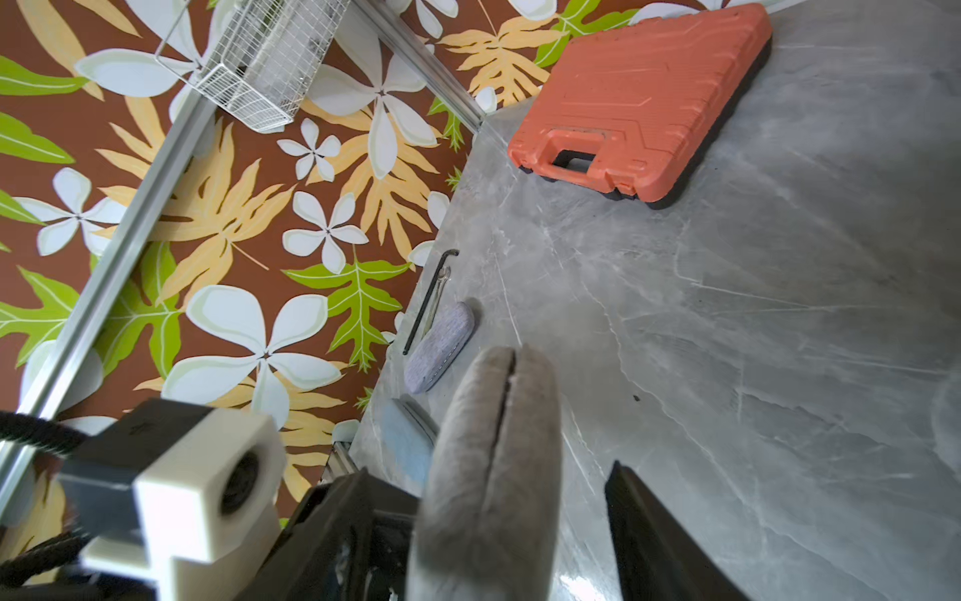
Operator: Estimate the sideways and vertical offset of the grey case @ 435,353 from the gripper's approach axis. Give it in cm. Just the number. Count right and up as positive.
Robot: -6.8, -20.7
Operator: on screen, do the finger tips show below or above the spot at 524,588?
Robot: above
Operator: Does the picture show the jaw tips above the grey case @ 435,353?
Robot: no
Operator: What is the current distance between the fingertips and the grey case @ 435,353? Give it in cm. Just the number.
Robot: 41.9
